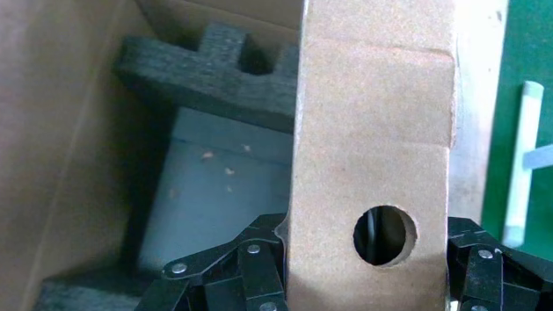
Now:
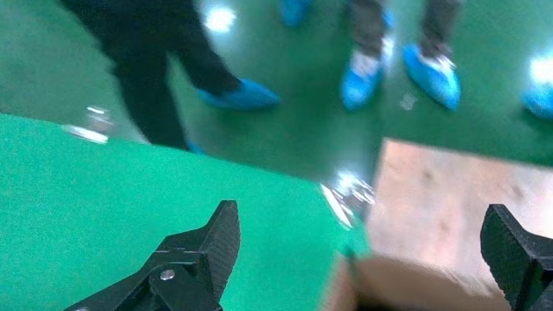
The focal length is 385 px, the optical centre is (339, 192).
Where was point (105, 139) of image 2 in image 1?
out of view
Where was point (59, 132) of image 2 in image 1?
out of view
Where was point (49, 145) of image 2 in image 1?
out of view
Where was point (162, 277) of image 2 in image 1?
on the gripper
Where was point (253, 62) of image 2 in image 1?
out of view
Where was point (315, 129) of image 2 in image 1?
out of view
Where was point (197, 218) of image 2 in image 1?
out of view
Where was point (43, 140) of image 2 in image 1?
out of view
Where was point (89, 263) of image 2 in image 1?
out of view
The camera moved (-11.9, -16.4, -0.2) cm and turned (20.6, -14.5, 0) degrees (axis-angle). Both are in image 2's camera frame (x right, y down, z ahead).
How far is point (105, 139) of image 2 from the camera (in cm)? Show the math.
Same point in image 1: out of view, so can't triangulate
Estimated depth: about 60.1 cm
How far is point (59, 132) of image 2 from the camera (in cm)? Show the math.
Same point in image 1: out of view, so can't triangulate
Estimated depth: about 61.8 cm
